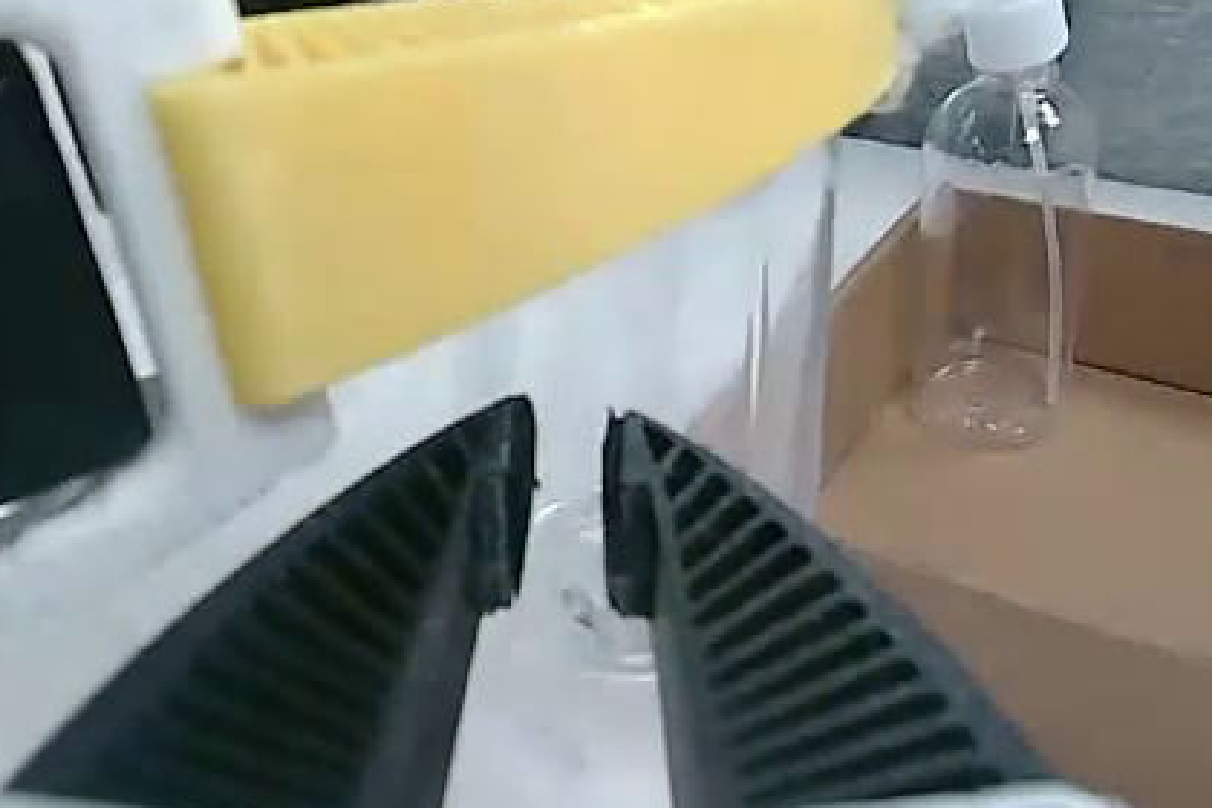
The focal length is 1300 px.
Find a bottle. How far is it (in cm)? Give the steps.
Location: (1011, 142)
Endpoints: (923, 154), (1093, 168)
Size in the image = √((1093 − 923)² + (168 − 154)²) = 171 px
True size ≈ 4.0 cm
Depth = focal length × true size ÷ size in the image = 1300 × 4.0 ÷ 171 = 30.4 cm
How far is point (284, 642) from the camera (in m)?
0.097
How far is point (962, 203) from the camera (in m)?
0.322
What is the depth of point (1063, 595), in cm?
30.1
